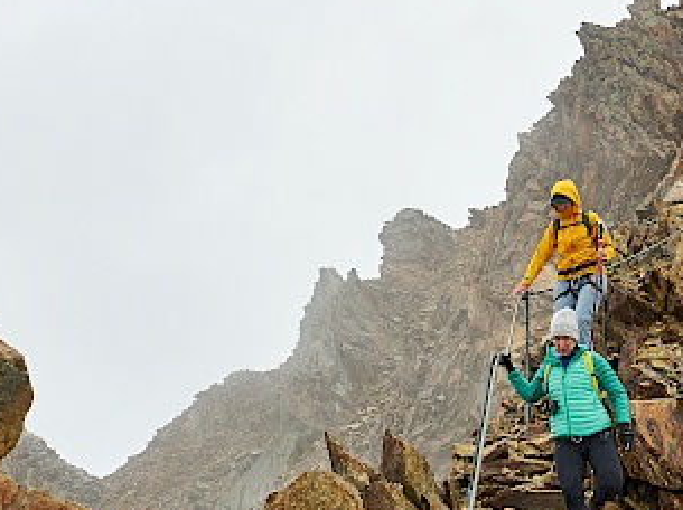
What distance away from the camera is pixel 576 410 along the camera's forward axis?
8331mm

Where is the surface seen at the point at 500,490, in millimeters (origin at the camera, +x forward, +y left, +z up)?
(9860, -1989, -2962)

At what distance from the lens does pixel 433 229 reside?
241 ft

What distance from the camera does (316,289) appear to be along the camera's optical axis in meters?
68.9

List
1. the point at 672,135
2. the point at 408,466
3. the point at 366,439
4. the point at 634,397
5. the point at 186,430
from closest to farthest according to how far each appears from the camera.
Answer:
the point at 408,466 → the point at 634,397 → the point at 672,135 → the point at 366,439 → the point at 186,430

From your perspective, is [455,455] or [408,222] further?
[408,222]

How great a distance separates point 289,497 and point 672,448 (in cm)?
492

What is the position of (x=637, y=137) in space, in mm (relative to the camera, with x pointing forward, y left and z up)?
(43159, -16245, 6488)

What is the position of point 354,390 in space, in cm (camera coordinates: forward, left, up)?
(6009, -110, -1006)

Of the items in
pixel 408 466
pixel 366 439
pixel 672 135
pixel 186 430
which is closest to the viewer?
pixel 408 466

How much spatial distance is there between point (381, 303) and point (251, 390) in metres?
12.9

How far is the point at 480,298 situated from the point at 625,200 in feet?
48.7

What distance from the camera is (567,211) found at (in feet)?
39.1

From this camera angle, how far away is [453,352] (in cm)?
5285

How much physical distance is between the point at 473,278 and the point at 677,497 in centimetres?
4912

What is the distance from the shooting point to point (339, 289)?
66.7 meters

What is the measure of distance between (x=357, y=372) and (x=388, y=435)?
52.3m

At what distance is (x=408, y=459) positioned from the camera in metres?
9.00

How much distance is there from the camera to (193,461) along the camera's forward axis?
209 ft

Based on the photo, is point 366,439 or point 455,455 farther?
point 366,439

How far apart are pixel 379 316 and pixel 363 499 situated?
191 ft

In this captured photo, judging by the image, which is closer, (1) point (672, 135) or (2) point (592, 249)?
(2) point (592, 249)

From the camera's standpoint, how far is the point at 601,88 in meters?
47.1
